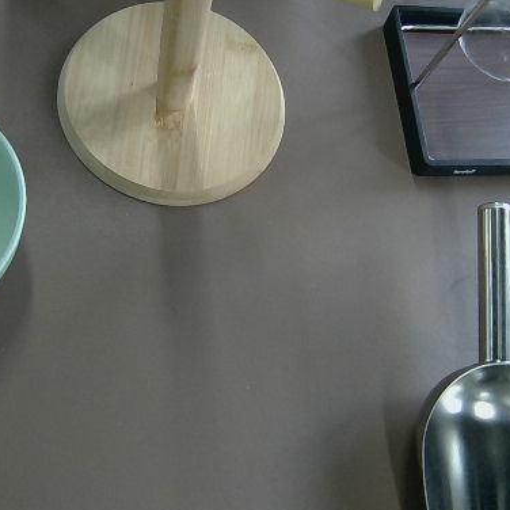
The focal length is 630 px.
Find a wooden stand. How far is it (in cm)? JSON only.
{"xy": [171, 96], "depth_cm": 39.0}
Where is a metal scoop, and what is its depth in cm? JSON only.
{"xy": [502, 448], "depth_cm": 35.3}
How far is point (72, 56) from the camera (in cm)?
40.6
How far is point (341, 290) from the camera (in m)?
0.395
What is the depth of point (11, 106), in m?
0.399
